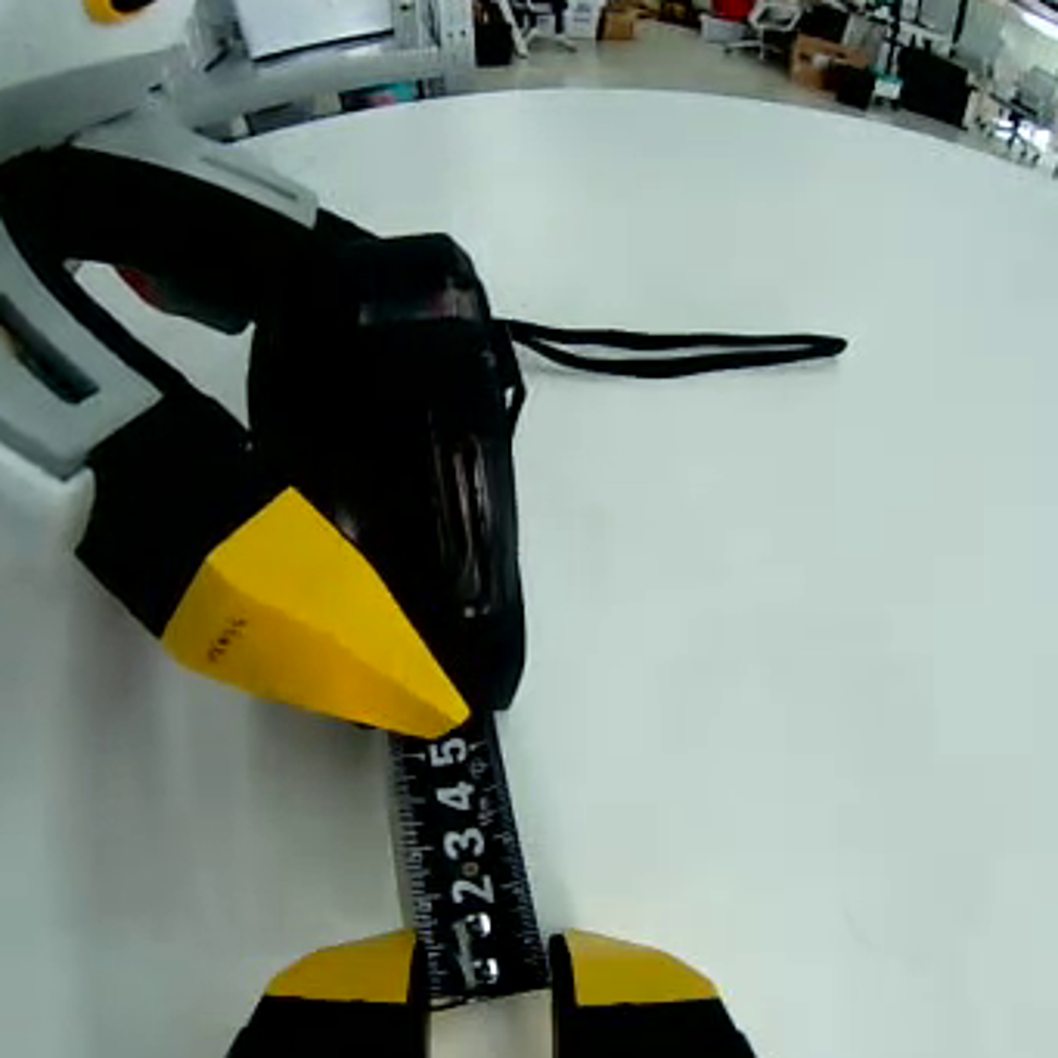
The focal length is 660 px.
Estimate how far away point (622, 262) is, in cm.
24.0
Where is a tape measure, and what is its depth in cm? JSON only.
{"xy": [463, 876], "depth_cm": 11.7}
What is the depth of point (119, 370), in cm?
7.9
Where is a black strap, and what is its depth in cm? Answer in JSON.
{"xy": [718, 349], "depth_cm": 20.8}
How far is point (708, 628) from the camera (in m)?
0.156
